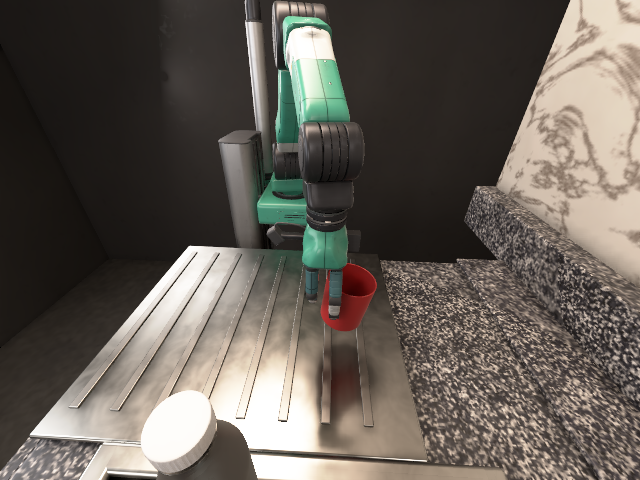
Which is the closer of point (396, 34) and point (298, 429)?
point (298, 429)

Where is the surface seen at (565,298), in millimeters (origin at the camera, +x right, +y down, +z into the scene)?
(553, 132, 589)

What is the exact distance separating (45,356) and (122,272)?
2.434 feet

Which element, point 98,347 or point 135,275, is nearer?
point 98,347

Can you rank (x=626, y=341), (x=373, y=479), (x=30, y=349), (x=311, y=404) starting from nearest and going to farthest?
(x=373, y=479) < (x=311, y=404) < (x=626, y=341) < (x=30, y=349)

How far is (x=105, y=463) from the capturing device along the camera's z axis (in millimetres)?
359

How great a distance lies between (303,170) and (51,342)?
2121mm

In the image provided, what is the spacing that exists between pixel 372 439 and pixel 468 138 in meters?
1.737

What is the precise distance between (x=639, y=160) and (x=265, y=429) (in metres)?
0.856

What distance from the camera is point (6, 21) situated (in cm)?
140.2

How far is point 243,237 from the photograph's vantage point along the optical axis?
0.911 metres

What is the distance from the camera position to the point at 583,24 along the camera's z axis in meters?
0.649

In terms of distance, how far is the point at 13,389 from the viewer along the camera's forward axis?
1.326 meters

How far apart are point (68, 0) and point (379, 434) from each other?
226.9cm

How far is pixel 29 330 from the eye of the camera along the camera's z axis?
5.329 ft

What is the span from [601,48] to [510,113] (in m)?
1.073

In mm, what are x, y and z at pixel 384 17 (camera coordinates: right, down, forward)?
(326, -1125, 1322)

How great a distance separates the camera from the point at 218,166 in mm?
1775

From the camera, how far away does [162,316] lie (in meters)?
0.587

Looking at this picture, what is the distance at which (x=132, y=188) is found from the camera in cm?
189.2

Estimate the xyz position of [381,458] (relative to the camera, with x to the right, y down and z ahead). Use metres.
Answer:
(0.089, 0.317, 0.379)

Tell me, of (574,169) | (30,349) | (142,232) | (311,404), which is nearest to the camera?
(311,404)

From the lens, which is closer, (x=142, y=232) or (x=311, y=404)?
(x=311, y=404)
